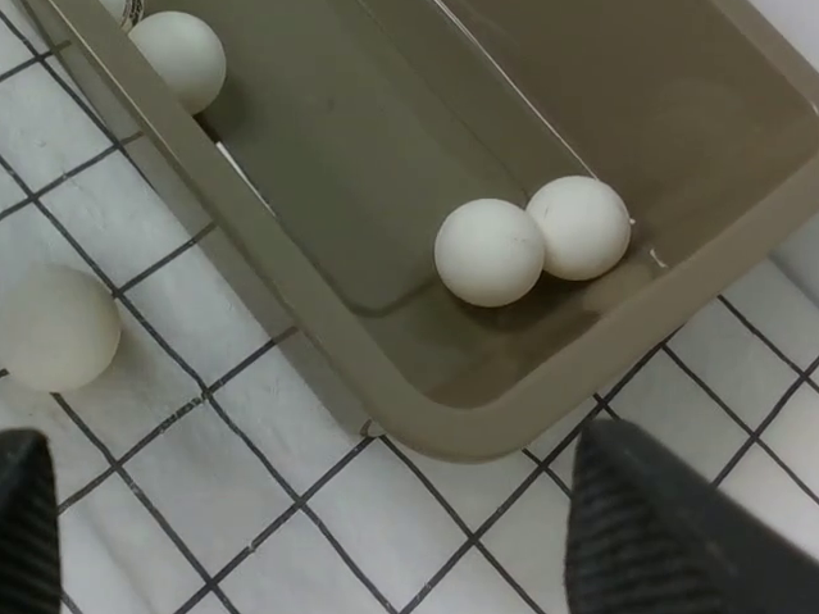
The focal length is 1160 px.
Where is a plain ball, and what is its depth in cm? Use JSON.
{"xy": [490, 244], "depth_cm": 41.4}
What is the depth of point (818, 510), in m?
0.44
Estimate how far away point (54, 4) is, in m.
0.35
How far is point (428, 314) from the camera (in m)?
0.43
